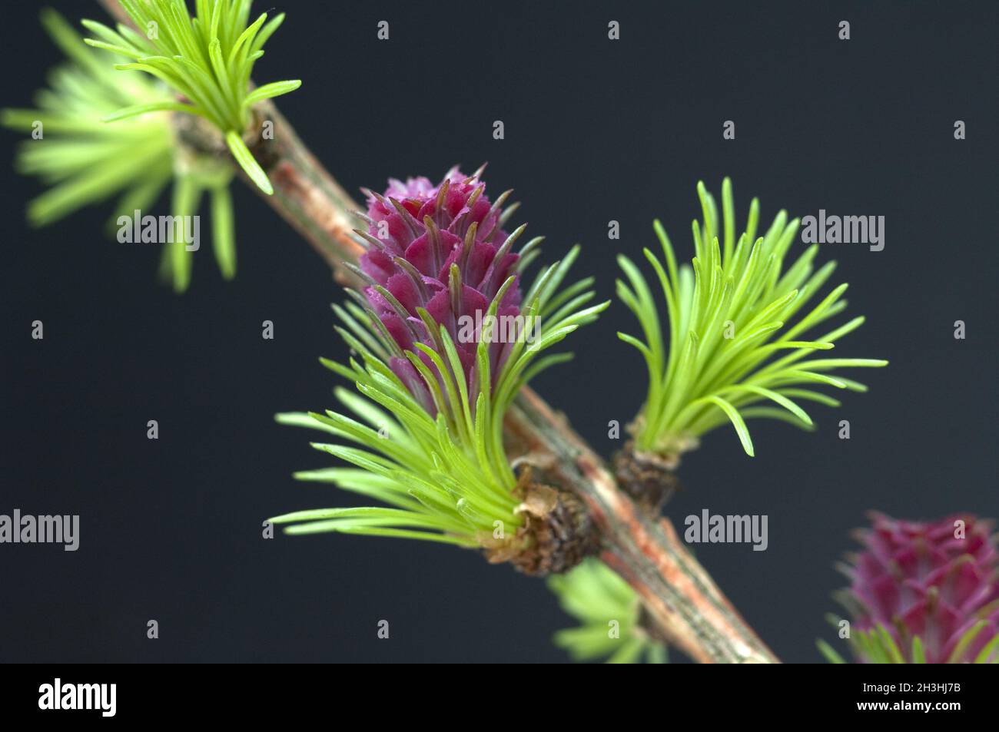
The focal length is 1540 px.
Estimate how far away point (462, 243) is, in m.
0.089
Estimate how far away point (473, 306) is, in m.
0.090
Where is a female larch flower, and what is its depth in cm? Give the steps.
Location: (446, 381)
Endpoints: (443, 177), (449, 542)
Apparent span = √((449 - 443)² + (542 - 177)²) = 365 px
Physical span ≈ 2.2 cm
Depth = focal length · physical span / apparent span = 1540 · 2.2 / 365 = 9.3 cm
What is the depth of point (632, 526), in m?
0.104
